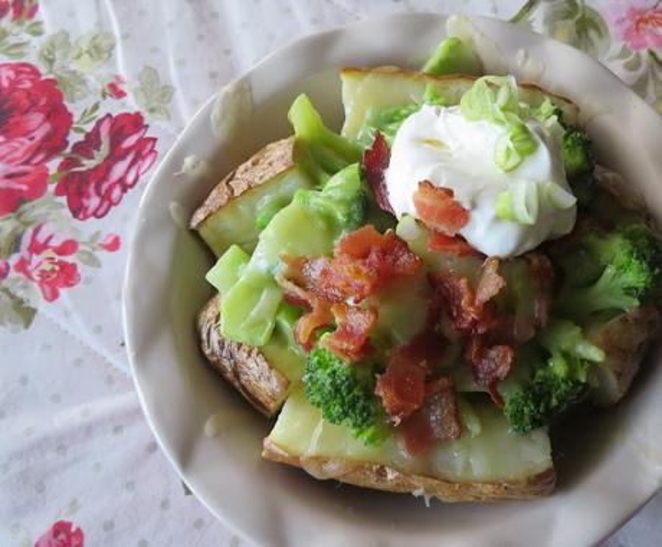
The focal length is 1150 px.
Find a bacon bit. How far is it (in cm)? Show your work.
Pixel: (351, 268)
Opposite edges: (281, 285), (419, 256)
Apparent span = sqrt((419 - 281)^2 + (285 - 256)^2) = 141 px
True span ≈ 4.2 cm
Distance = focal length * true span / apparent span = 1150 * 4.2 / 141 = 34.3 cm
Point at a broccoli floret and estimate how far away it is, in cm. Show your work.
Pixel: (553, 377)
Opposite edges: (518, 432), (582, 331)
Apparent span = sqrt((582 - 518)^2 + (432 - 331)^2) = 120 px
True span ≈ 3.6 cm
Distance = focal length * true span / apparent span = 1150 * 3.6 / 120 = 34.5 cm
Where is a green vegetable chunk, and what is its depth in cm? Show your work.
Pixel: (295, 228)
Opposite edges: (238, 340), (341, 138)
Apparent span = sqrt((341 - 238)^2 + (340 - 138)^2) = 227 px
True span ≈ 7.2 cm
Distance = focal length * true span / apparent span = 1150 * 7.2 / 227 = 36.5 cm
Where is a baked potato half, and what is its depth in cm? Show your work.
Pixel: (426, 472)
Opposite edges: (265, 441), (553, 472)
Apparent span = sqrt((553 - 265)^2 + (472 - 441)^2) = 290 px
True span ≈ 8.7 cm
Distance = focal length * true span / apparent span = 1150 * 8.7 / 290 = 34.5 cm
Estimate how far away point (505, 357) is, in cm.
34.0
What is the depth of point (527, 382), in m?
0.347
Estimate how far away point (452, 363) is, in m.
0.352
